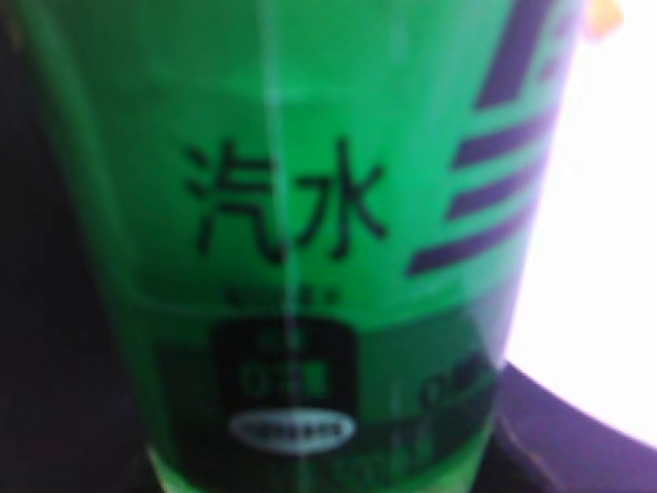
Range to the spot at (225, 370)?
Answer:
About 62 millimetres.
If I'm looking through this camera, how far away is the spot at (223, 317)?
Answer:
60 millimetres.
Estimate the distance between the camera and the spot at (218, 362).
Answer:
It's 62 millimetres away.
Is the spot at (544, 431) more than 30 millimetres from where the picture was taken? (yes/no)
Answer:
Yes
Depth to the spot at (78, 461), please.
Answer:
60 millimetres.
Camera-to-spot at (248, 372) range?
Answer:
The spot at (248, 372) sits about 61 millimetres away.
